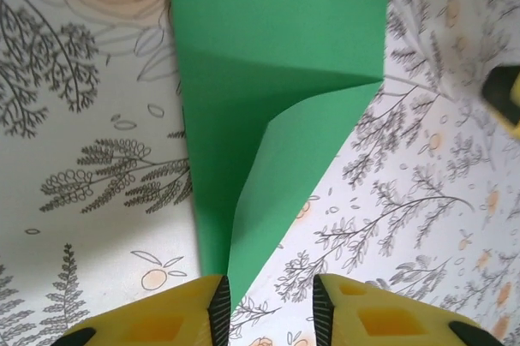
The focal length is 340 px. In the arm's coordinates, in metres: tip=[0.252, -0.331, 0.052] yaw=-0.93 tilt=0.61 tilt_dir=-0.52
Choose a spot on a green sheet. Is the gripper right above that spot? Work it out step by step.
Green sheet: pixel (280, 38)
Where the gripper would land: (215, 240)
Error right in the image ≈ 0.029 m
Error up in the image ≈ 0.073 m
Image right, in the arm's axes = (cos(yaw), sin(yaw)) = (cos(-0.93), sin(-0.93)) = (0.598, -0.802)
Image up, in the arm's axes = (-sin(yaw), cos(yaw)) = (0.802, 0.598)
Move = error right × image right + error up × image up = 0.029 × (0.598, -0.802) + 0.073 × (0.802, 0.598) = (0.076, 0.020) m
Goal = tip + move = (0.252, -0.331) + (0.076, 0.020) = (0.328, -0.311) m
Length of the move = √(0.076² + 0.020²) = 0.079 m
Lined up (within 0.02 m)? 0.079 ≥ 0.02, so no
